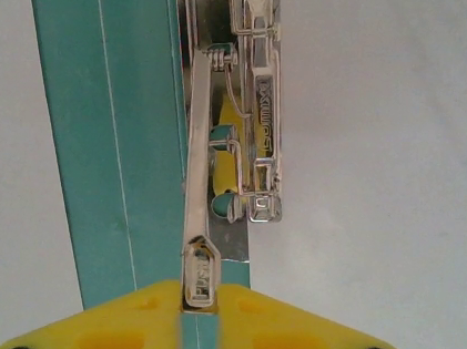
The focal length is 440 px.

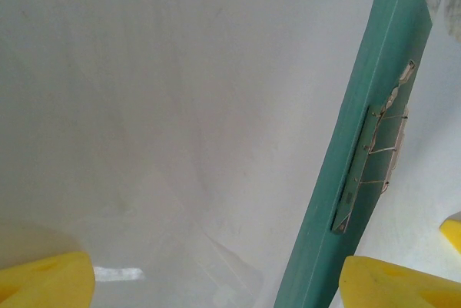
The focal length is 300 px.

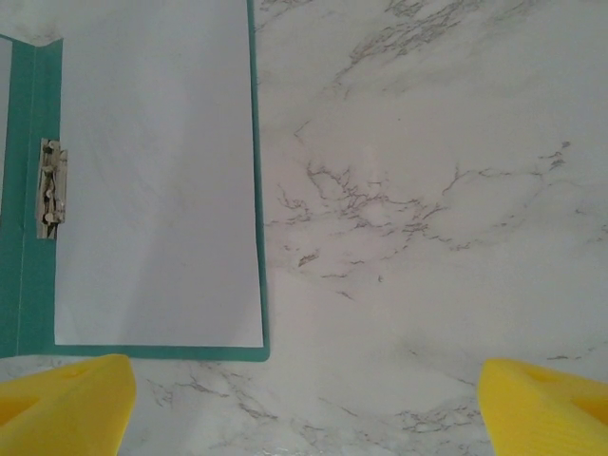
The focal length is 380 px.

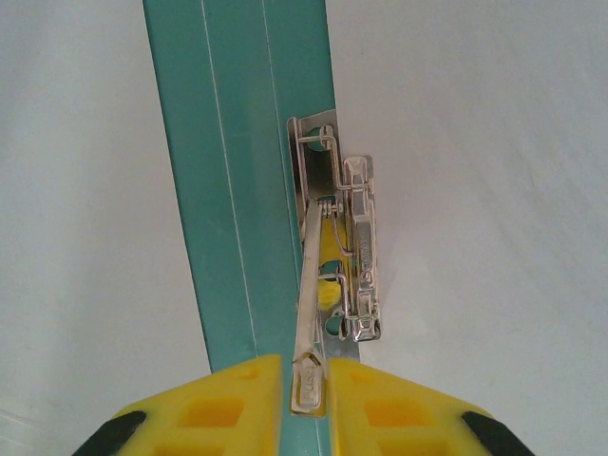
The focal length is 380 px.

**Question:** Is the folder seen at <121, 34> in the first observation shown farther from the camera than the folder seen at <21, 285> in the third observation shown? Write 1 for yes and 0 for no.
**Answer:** 0

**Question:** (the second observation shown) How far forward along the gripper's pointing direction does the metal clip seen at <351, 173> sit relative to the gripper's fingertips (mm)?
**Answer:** 131 mm

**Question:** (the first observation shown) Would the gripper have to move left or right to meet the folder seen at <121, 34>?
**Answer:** left

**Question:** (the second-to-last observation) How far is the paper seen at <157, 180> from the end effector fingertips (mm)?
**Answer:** 253 mm

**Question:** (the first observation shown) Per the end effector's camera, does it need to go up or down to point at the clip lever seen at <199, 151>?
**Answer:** up

